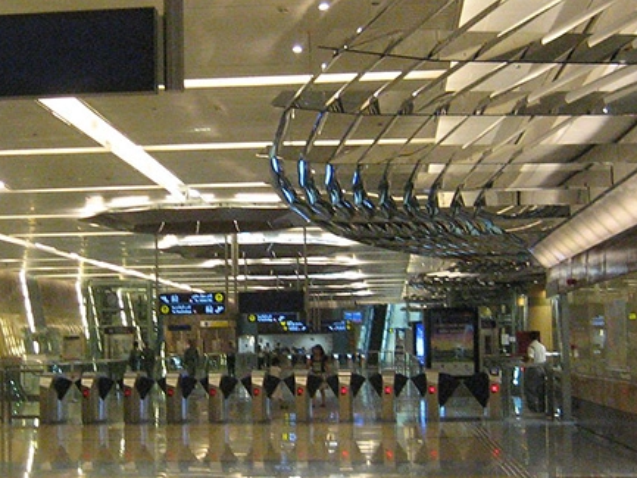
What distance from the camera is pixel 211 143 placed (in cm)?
1901

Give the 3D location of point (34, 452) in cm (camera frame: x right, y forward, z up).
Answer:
(-335, 1628, -253)

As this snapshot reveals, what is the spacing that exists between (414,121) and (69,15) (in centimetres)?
887

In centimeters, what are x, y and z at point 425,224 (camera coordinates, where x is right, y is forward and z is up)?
(147, 1927, 20)

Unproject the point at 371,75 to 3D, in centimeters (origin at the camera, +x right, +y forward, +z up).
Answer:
(55, 1453, 170)

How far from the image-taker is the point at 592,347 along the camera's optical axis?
757 inches

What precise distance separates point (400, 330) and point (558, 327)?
17.2 metres

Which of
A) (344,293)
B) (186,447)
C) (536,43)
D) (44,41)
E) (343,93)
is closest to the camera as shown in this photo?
(44,41)

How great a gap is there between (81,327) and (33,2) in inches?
1550

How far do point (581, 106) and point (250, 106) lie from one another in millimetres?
6326

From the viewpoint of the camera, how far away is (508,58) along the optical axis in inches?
335

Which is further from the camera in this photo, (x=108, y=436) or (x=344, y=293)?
(x=344, y=293)

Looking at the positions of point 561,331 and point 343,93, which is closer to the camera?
point 343,93

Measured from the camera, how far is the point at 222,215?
89.0 feet

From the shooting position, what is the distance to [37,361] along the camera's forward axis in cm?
3360

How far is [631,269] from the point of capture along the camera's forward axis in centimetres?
1602

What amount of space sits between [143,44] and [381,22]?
6750 mm

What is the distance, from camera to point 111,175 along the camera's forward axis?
21.8m

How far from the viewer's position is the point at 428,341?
27039 mm

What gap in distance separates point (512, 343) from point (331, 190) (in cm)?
2139

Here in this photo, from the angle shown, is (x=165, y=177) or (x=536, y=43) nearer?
(x=536, y=43)

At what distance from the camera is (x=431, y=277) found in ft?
123

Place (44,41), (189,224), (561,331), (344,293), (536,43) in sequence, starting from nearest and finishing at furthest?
(44,41) < (536,43) < (561,331) < (189,224) < (344,293)
